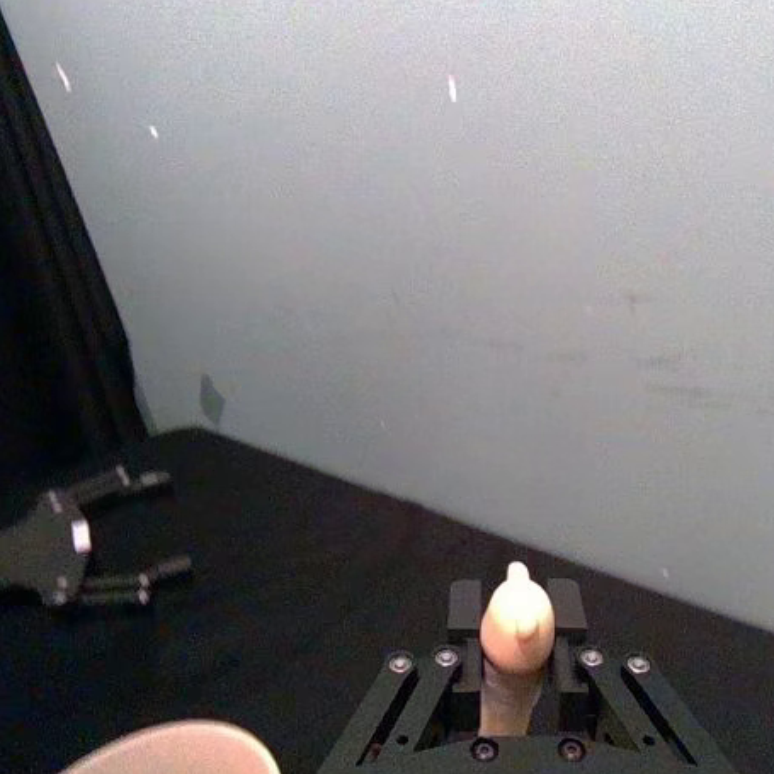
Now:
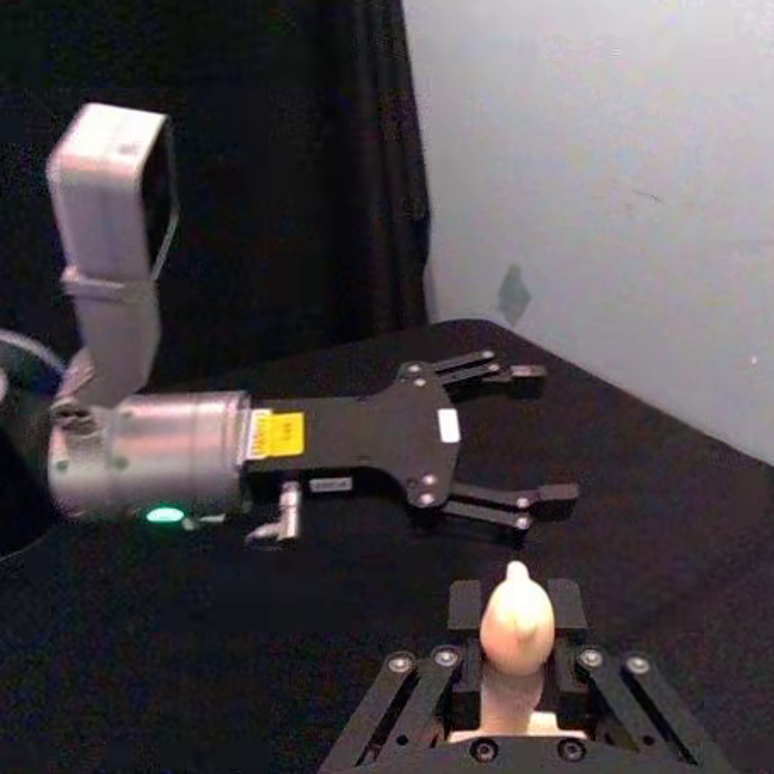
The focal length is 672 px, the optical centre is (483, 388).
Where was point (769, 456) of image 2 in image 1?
[416, 497]
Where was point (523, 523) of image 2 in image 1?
[143, 598]
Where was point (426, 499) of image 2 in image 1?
[60, 598]
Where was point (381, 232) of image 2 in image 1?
[78, 361]
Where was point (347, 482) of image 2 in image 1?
out of view
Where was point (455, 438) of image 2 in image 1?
[86, 544]
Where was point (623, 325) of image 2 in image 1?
[298, 413]
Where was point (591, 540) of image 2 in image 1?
[267, 601]
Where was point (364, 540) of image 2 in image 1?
[59, 656]
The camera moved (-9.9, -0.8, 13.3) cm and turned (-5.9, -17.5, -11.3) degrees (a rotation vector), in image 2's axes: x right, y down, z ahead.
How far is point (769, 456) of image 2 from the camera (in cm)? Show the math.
Match in image 1: (416, 497)
Lens distortion: small
Corrected for the turn = (416, 497) rotated by (5.9, 17.5, 11.3) degrees = (608, 433)
Shift in x = 608 - 769 = -161 px
Pixels from centre = 608 - 483 = 125 px
Depth = (focal length * move right - pixels from centre * move ahead) / shift = (672 * (-9.9) - 125 * 13.3) / (-161) = (-6652.8 - 1662.5) / (-161) = -8315.3 / (-161) = 51.6 cm
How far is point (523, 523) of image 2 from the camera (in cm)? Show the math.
Match in image 1: (143, 598)
Lens distortion: small
Corrected for the turn = (143, 598) rotated by (5.9, 17.5, 11.3) degrees = (353, 464)
Shift in x = 353 - 523 = -170 px
Pixels from centre = 353 - 483 = -130 px
Depth = (focal length * move right - pixels from centre * move ahead) / shift = (672 * (-9.9) - (-130) * 13.3) / (-170) = (-6652.8 - (-1729)) / (-170) = -4923.8 / (-170) = 29.0 cm
